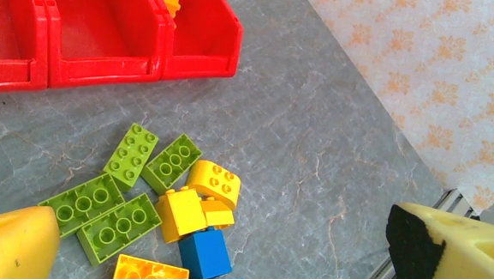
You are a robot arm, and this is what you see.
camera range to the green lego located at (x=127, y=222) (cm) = 29.0
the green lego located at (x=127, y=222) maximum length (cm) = 6.6
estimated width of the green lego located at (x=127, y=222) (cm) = 3.2
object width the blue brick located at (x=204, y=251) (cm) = 4.3
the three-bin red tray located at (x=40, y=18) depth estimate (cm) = 28.8
